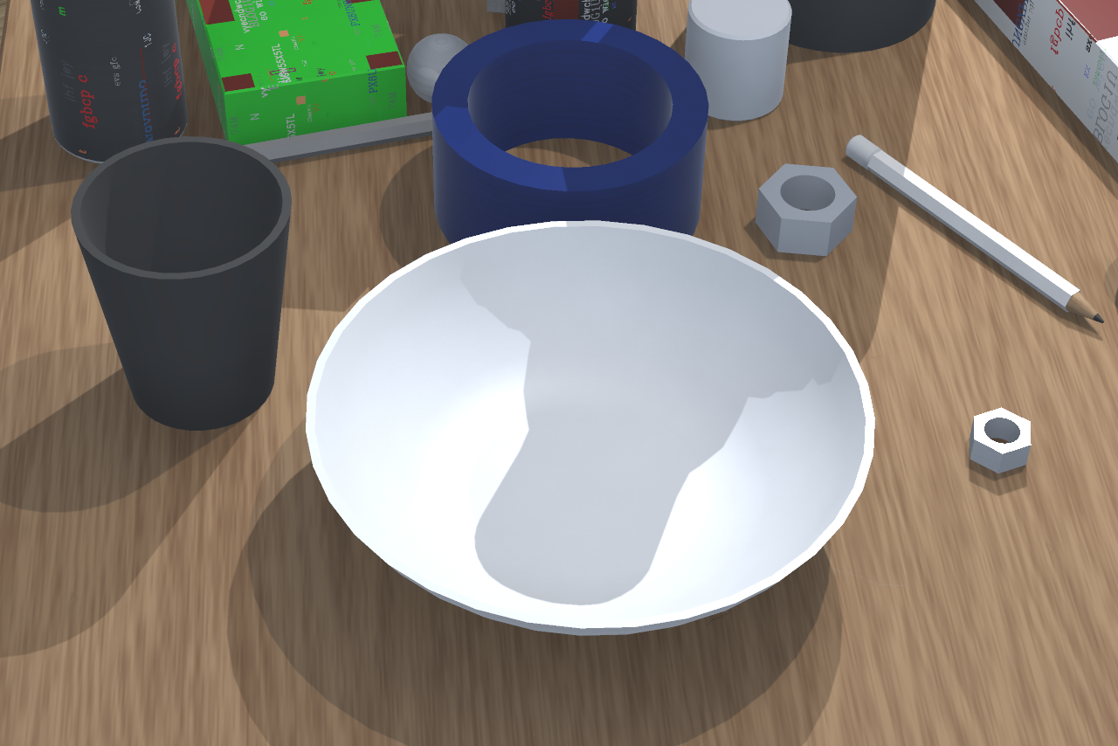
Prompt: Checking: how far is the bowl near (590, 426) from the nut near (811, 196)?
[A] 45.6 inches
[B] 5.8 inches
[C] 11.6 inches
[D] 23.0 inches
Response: B

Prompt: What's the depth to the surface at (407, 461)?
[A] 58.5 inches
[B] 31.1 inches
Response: B

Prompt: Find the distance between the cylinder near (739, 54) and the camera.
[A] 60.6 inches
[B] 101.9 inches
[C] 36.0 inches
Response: C

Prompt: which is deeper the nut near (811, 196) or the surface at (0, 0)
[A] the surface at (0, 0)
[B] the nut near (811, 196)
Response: A

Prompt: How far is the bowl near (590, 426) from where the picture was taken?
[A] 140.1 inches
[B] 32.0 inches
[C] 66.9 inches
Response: B

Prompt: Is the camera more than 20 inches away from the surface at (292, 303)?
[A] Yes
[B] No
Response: A

